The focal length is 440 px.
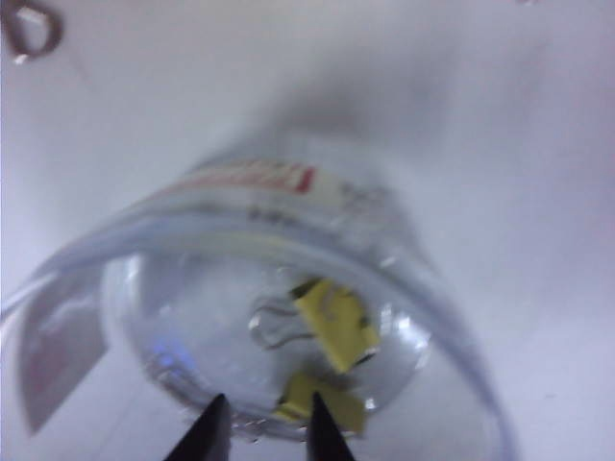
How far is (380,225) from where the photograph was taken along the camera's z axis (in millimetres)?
126

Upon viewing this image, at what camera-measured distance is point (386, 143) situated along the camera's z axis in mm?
119

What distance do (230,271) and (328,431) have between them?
65 millimetres

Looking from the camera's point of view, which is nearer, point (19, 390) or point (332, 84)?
point (332, 84)

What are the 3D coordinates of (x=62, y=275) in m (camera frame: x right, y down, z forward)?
(-0.078, 0.014, 0.137)

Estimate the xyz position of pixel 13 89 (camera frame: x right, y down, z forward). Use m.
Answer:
(-0.083, -0.039, 0.121)

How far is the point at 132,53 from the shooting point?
116 millimetres

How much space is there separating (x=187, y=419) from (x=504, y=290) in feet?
0.376

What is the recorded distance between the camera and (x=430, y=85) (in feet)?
0.374

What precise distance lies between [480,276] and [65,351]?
13.6 cm

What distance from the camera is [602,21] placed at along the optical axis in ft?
0.353

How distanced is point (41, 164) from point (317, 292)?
88mm

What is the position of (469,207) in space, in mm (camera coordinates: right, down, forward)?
(44, -6, 123)

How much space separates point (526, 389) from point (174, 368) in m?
0.115

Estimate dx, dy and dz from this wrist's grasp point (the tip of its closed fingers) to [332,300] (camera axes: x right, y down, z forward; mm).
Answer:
(15, -16, 32)

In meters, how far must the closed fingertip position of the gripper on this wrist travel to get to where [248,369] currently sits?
0.053

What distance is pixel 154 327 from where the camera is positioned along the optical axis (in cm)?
14.3

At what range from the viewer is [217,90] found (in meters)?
0.118

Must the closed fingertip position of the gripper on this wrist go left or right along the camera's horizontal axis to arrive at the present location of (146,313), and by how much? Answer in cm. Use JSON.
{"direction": "left", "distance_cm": 4.5}

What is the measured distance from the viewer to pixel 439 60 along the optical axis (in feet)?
0.368

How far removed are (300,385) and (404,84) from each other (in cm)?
9.6

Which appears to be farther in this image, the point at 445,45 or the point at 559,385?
the point at 559,385

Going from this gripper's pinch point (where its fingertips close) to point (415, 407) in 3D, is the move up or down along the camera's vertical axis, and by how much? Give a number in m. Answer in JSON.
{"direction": "down", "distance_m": 0.022}

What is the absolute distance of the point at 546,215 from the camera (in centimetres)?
12.3
